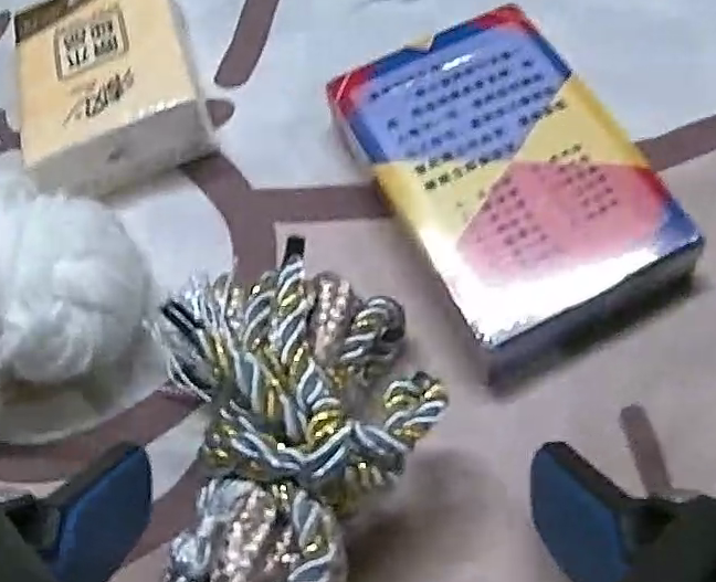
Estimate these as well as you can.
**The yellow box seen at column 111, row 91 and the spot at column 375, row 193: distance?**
7.9 centimeters

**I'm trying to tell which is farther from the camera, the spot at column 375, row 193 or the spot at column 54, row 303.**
the spot at column 375, row 193

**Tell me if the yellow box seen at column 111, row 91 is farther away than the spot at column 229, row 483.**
yes

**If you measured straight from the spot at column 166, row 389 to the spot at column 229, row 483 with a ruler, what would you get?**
7.4 centimeters

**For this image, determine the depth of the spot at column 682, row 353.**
18.2 centimeters

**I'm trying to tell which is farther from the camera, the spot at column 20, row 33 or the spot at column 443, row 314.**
the spot at column 20, row 33

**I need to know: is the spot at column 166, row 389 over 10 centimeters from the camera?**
yes

